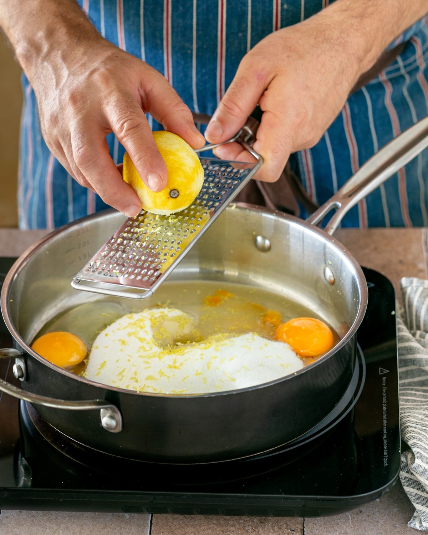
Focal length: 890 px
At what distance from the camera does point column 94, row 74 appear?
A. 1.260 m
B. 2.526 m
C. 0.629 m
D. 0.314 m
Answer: C. 0.629 m
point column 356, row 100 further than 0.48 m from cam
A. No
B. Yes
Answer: B. Yes
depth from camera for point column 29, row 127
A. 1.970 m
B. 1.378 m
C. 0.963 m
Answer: C. 0.963 m
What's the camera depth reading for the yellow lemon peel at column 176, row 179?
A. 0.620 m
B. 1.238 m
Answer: A. 0.620 m
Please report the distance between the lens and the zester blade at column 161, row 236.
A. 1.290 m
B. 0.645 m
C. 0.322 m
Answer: B. 0.645 m
